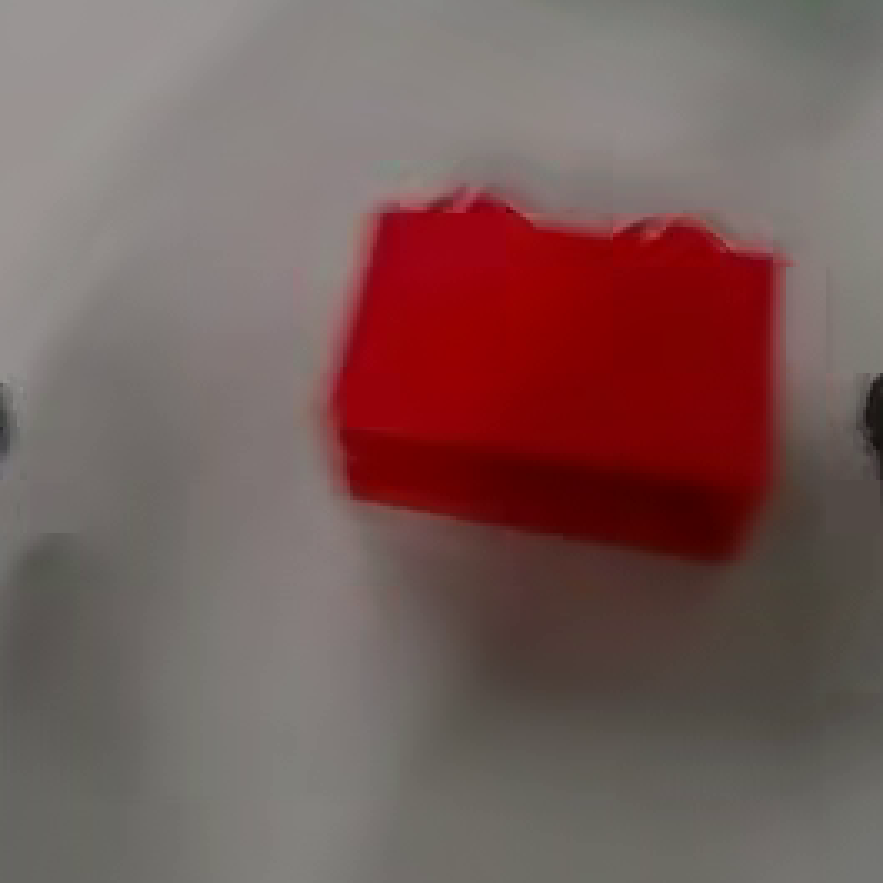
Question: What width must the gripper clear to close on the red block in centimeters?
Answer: 3.1 centimetres or so.

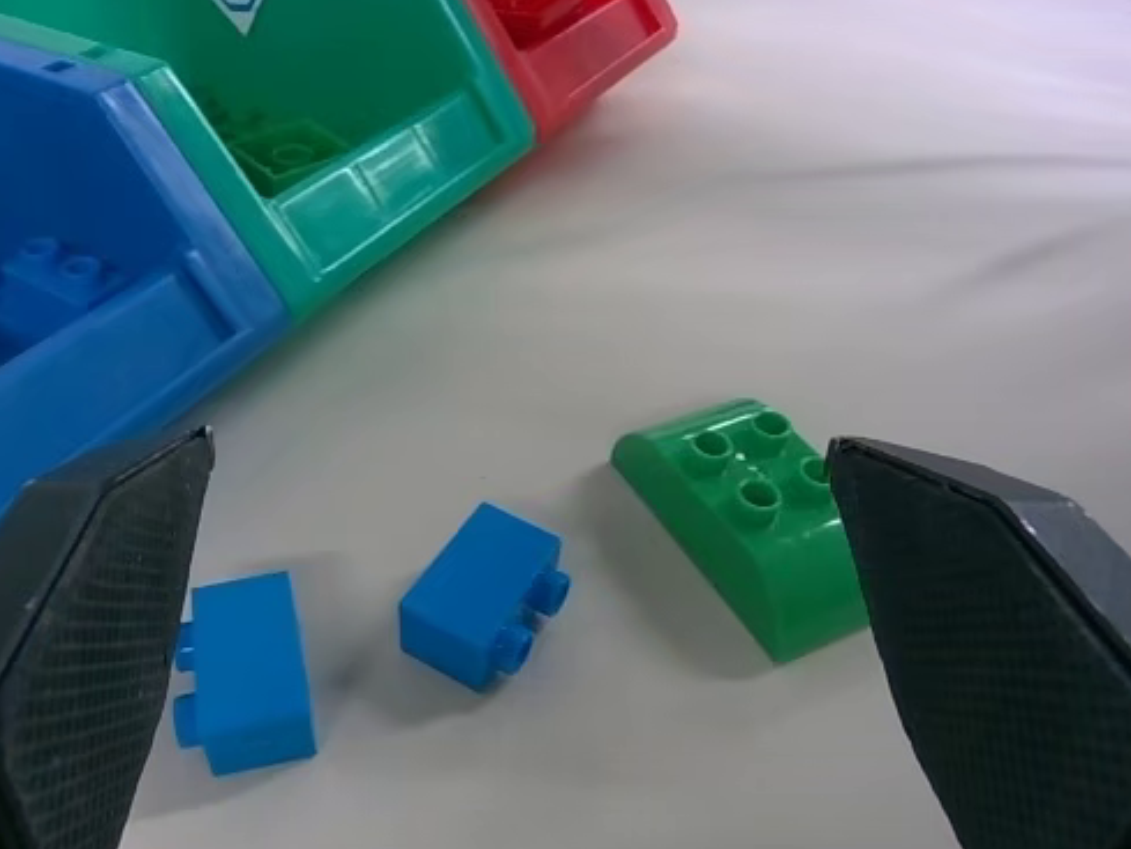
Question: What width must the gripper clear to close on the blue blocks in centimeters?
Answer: 2.0 centimetres or so.

